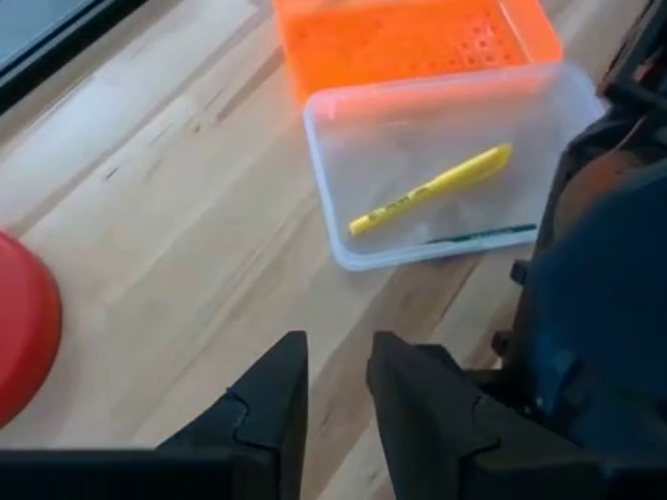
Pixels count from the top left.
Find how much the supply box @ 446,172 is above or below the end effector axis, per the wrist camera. Just 0.1 in up.
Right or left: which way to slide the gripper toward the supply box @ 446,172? Right, I think.
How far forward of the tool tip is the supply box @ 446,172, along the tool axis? Something like 10.5 in.
